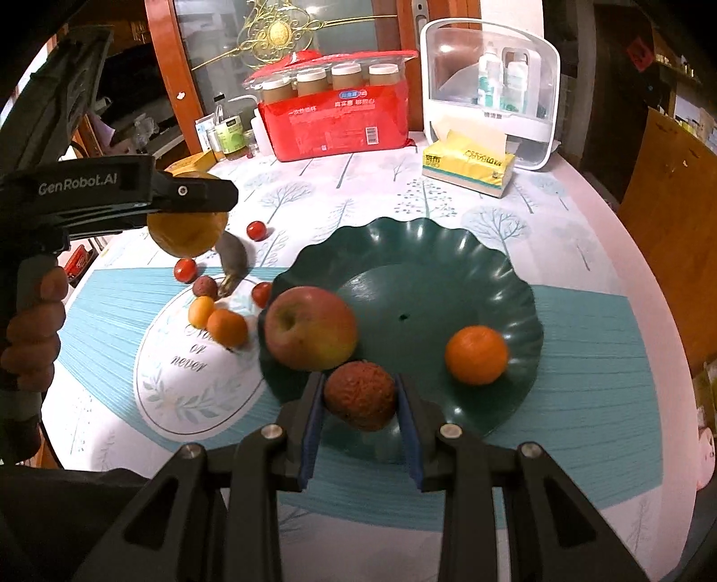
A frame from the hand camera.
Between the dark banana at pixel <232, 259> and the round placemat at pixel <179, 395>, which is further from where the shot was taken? The dark banana.
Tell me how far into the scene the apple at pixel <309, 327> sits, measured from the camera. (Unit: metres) 0.177 metres.
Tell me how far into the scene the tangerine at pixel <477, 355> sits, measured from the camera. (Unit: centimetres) 17.2 centimetres.
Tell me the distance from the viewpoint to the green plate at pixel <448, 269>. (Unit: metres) 0.265 metres.
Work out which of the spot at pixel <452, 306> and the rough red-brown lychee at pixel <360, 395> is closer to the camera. The rough red-brown lychee at pixel <360, 395>.
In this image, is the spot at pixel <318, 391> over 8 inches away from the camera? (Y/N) N.
